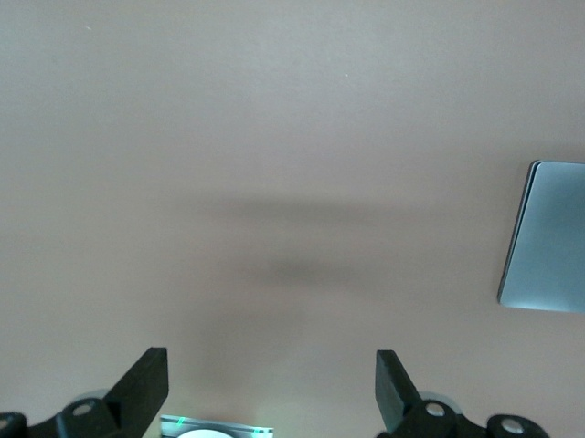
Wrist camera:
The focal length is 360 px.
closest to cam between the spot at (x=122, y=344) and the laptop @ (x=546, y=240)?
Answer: the laptop @ (x=546, y=240)
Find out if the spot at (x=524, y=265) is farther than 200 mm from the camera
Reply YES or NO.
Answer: YES
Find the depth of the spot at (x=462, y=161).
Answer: ~461 mm
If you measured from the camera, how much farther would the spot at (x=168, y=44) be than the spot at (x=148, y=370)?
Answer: ~312 mm
